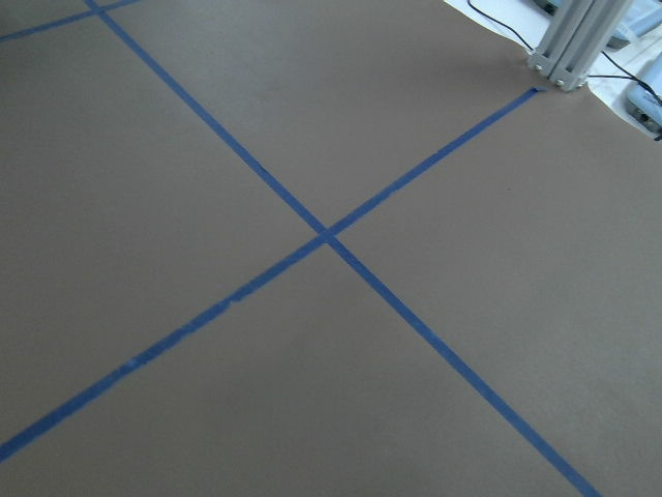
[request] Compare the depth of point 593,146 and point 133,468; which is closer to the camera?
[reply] point 133,468
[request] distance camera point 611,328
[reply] 16.0 inches
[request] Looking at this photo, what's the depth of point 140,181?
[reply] 16.8 inches
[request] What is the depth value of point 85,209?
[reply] 15.9 inches
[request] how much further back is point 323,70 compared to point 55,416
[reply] 9.2 inches
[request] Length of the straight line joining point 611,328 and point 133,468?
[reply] 15.1 inches
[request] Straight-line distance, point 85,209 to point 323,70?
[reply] 11.7 inches
